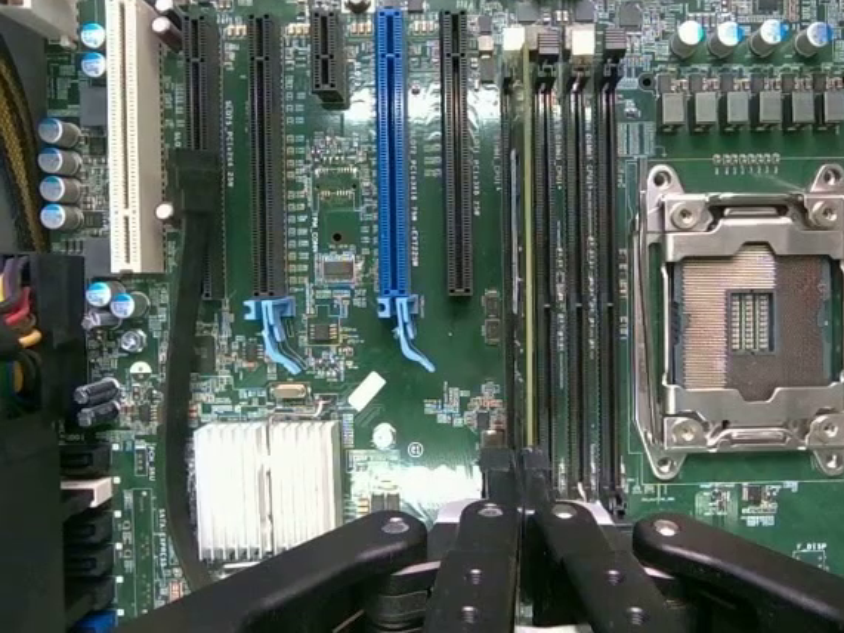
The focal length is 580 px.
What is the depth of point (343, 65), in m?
0.191
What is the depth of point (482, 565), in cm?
8.7
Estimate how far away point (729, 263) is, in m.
0.190
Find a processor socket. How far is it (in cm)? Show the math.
Position in the image: (748, 318)
Edge pixels: (749, 195), (751, 451)
Apparent size = √((751 − 749)² + (451 − 195)²) = 256 px
Real size ≈ 8.4 cm
Distance = focal length × real size ÷ apparent size = 580 × 8.4 ÷ 256 = 19.0 cm
